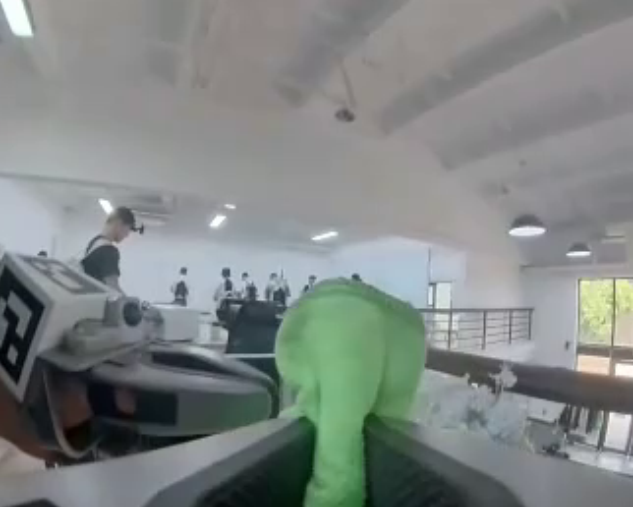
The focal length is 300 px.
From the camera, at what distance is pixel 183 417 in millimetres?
138

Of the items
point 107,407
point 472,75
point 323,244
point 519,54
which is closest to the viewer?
point 107,407

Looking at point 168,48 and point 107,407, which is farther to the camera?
point 168,48

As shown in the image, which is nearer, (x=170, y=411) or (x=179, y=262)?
(x=170, y=411)

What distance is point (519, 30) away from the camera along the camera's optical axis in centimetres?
214.9

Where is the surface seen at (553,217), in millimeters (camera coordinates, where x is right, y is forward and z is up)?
(4713, 4934, 800)

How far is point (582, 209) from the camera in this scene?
451.1 cm

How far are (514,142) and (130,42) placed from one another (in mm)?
4730

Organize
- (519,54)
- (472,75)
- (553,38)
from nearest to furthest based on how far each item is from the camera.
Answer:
(553,38), (519,54), (472,75)

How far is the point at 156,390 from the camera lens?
0.137 meters

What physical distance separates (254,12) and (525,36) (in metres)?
2.601

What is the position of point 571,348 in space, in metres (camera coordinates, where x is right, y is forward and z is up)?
(5.497, 4.955, -2.009)

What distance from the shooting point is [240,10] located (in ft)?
7.021

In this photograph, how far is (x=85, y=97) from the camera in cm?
249.2

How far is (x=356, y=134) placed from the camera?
376.3 centimetres

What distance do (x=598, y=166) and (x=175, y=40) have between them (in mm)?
5746

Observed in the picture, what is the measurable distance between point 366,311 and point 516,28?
3.548 m

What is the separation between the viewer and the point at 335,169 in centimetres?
356.1

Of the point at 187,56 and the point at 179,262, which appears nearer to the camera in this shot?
the point at 187,56

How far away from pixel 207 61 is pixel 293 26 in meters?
0.911

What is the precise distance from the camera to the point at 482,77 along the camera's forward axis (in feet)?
8.834

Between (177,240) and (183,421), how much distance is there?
500.6 cm

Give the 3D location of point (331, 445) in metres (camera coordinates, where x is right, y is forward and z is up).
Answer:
(0.004, 0.091, -0.066)
